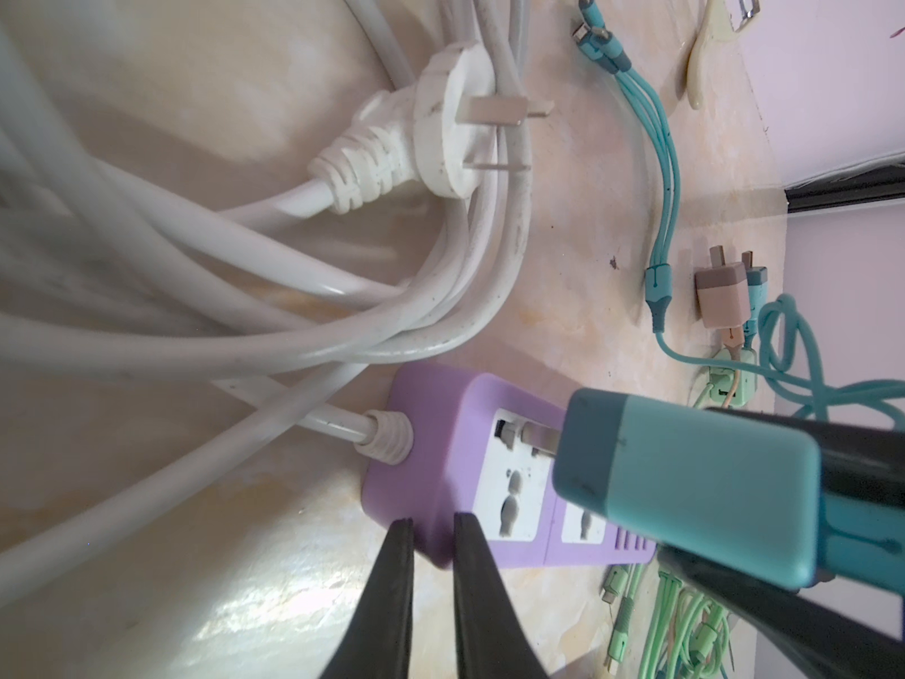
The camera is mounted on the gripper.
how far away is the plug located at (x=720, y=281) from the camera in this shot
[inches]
about 11.8 in
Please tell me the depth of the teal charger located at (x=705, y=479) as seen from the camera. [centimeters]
about 7.2 cm
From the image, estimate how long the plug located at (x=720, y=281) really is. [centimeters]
about 6.5 cm
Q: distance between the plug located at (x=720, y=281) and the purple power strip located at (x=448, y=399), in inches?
about 12.0 in
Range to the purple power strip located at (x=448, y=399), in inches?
about 3.9 in
